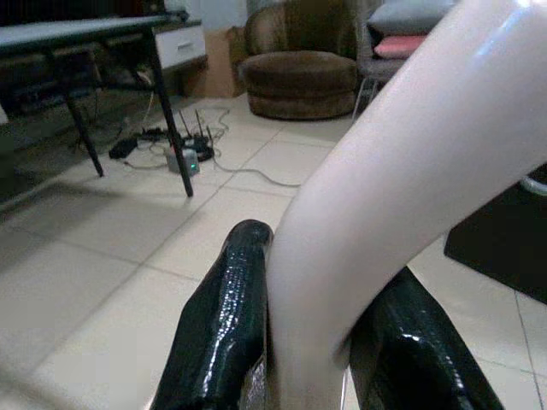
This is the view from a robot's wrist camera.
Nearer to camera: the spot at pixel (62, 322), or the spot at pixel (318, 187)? the spot at pixel (318, 187)
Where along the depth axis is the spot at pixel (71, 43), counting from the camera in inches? 33.9 inches
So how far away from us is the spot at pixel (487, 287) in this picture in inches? 35.4 inches
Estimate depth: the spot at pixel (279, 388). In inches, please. 2.9 inches
